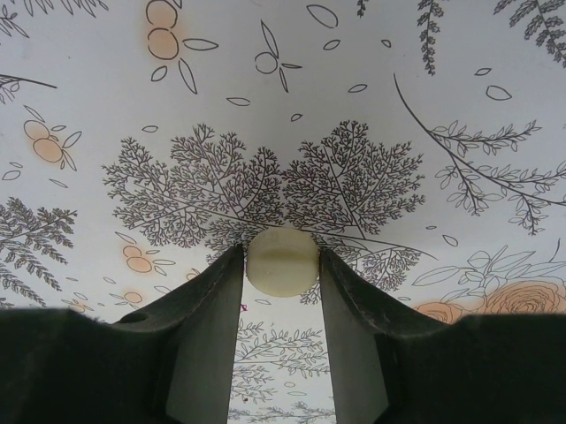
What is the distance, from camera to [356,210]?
0.135 meters

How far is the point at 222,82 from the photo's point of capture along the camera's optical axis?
11.0 cm

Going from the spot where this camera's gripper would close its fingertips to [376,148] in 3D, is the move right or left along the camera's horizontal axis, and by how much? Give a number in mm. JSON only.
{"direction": "right", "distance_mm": 33}

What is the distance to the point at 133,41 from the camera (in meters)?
0.104

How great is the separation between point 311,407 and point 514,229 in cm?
16.6

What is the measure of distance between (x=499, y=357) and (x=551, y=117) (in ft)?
0.368

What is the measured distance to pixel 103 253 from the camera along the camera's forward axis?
15.5cm

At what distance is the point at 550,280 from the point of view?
0.151m

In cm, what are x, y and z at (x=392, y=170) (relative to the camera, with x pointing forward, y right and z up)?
(12.5, 3.9, 1.4)

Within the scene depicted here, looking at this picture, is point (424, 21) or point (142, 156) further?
point (142, 156)

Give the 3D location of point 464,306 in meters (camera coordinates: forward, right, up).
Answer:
(0.163, 0.085, -0.045)

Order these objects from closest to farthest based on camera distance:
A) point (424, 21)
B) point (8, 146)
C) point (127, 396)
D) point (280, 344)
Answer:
point (127, 396)
point (424, 21)
point (8, 146)
point (280, 344)

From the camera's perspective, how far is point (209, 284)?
3.89 inches

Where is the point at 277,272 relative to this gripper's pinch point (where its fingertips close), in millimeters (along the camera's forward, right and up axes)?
(-7, -1, -6)

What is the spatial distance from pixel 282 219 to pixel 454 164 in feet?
0.217

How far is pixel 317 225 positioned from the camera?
14.0cm

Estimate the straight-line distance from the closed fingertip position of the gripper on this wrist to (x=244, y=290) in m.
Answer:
0.029

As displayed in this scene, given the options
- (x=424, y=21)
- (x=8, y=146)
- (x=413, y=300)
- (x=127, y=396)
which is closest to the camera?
(x=127, y=396)

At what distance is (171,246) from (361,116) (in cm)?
9.5

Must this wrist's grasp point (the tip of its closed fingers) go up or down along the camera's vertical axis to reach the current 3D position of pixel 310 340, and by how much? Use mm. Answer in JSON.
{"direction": "down", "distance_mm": 50}

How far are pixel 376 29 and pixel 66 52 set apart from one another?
0.094 metres

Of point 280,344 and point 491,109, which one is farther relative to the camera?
point 280,344

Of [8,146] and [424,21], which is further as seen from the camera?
[8,146]

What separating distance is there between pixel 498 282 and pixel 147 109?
160mm

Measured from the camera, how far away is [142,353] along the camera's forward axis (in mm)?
48

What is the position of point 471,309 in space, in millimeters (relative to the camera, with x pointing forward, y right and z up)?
(165, 89, -47)

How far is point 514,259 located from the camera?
14.5 cm
